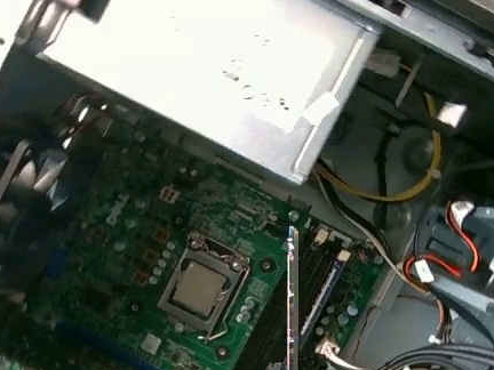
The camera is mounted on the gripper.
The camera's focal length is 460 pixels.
Which half of the frame is the better place to drop a tool that must not touch the part of the motherboard at 135,329, left or right? right
If this photo were rotated 90 degrees counterclockwise, would the motherboard at 135,329 end up nearer the bottom or top? bottom
